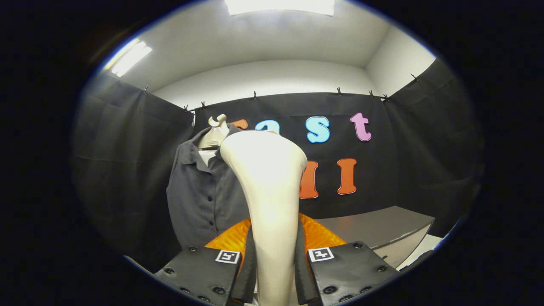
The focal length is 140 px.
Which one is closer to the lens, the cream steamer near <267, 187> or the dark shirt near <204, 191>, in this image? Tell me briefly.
Closer: the cream steamer
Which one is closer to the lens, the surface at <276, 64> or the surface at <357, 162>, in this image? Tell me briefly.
Closer: the surface at <357, 162>
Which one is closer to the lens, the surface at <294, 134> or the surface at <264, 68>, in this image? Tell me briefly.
Closer: the surface at <294, 134>
